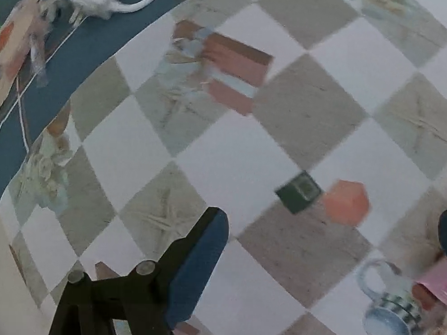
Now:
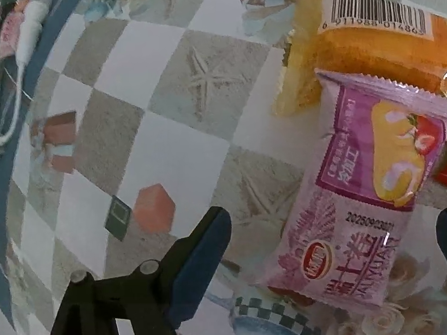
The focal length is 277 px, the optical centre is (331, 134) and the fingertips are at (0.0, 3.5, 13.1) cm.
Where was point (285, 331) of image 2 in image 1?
[401, 325]
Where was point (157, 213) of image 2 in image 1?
[351, 207]
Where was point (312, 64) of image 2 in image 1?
out of view
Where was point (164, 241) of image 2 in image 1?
[347, 232]
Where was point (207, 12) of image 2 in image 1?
[435, 68]
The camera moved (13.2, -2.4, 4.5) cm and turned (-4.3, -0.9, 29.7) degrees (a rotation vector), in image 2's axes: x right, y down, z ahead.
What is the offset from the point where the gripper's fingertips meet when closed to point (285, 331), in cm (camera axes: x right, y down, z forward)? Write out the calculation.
In image 1: (401, 325)
Lens distortion: too large to triangulate
Depth ≈ 11.7 cm
Right of the camera ≈ -2.4 cm
Down from the camera ≈ 10.4 cm
Offset = (right, down, depth) − fingertips = (-2.4, 10.4, 11.7) − (0.0, 3.5, 13.1) = (-2.4, 6.9, -1.4) cm
Between the fingers? no
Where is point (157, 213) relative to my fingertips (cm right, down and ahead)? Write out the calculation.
In image 1: (351, 207)
Lens distortion: too large to triangulate
Depth ≈ 13.1 cm
Right of the camera ≈ -10.0 cm
Down from the camera ≈ 4.5 cm
Offset = (right, down, depth) − fingertips = (-10.0, 4.5, 13.1) − (0.0, 3.5, 13.1) = (-10.0, 1.0, 0.0) cm
Between the fingers? no
